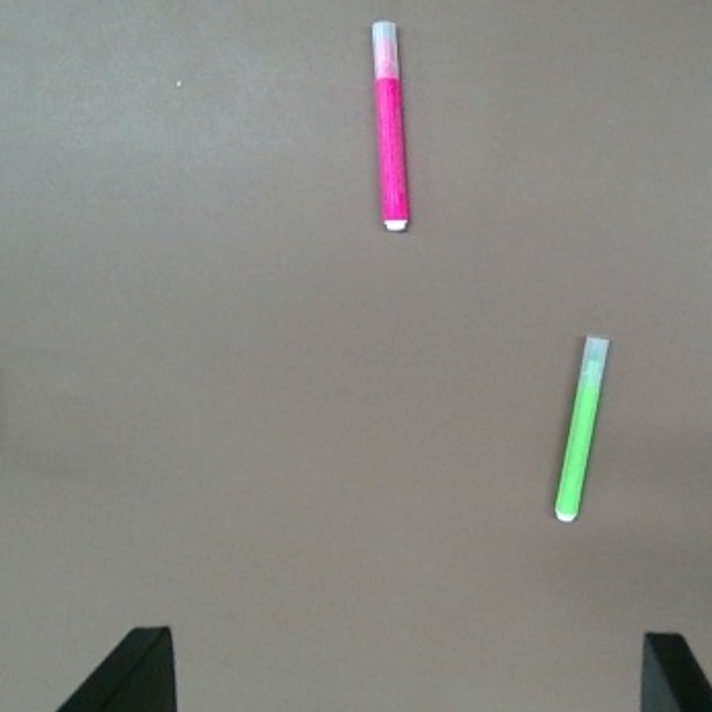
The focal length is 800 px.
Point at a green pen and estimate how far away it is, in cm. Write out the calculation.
Position in the image: (579, 424)
Edges: (564, 521), (598, 335)
Size in the image = √((598 − 564)² + (521 − 335)²) = 189 px
Actual size ≈ 13.5 cm
Depth = focal length × actual size ÷ size in the image = 800 × 13.5 ÷ 189 = 57.1 cm
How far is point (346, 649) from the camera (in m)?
0.595
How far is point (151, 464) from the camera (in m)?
0.572
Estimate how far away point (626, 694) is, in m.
0.600
